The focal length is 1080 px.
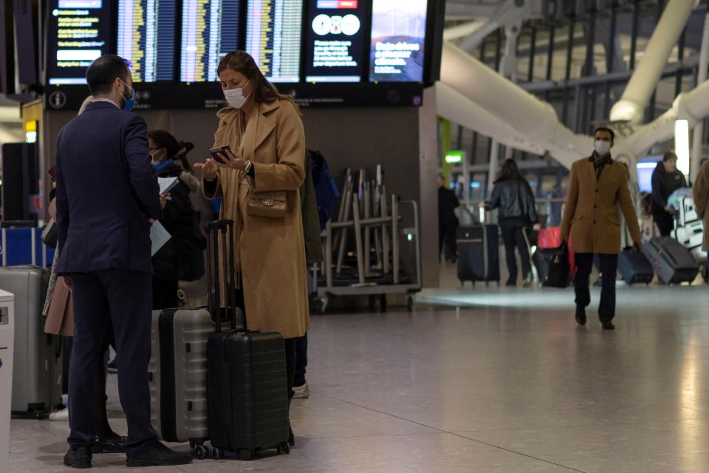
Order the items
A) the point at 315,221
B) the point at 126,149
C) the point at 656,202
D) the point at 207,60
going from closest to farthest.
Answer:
the point at 126,149
the point at 315,221
the point at 207,60
the point at 656,202

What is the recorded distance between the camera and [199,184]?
245 inches

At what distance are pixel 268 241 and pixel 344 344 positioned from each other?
3979 millimetres

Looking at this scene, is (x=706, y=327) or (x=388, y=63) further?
(x=388, y=63)

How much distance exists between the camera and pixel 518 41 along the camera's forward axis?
131ft

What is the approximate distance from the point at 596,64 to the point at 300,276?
1261 inches

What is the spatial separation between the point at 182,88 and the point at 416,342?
392cm

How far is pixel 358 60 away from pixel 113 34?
8.13 feet

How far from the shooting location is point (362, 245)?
11.2 meters

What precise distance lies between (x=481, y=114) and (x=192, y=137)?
12477 mm

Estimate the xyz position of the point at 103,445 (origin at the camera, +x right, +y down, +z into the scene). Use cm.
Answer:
(-110, 92, 475)

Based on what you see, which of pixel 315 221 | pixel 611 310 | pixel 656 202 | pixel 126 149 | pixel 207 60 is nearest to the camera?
pixel 126 149

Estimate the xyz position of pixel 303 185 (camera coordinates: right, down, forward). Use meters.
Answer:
(-0.25, -0.25, 5.25)

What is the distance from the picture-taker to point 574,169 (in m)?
9.40

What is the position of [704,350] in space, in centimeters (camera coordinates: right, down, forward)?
(252, 82, 778)

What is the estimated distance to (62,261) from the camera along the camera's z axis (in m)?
4.34

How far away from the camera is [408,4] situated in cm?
1126

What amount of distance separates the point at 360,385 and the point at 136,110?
555cm

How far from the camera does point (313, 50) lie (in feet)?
36.4

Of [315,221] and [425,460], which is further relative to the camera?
[315,221]

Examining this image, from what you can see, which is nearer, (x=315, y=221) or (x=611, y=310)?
(x=315, y=221)

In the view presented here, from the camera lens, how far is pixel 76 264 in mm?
4277

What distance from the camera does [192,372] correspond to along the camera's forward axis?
4.61m
